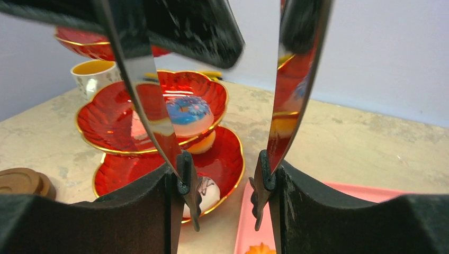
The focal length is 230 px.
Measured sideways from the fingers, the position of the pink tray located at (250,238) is 3.0cm right.
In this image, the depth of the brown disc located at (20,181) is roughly 34.6cm.
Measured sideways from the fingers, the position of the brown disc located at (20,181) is 31.5cm left.
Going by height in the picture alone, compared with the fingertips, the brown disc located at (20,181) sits lower.
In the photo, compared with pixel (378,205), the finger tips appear higher.
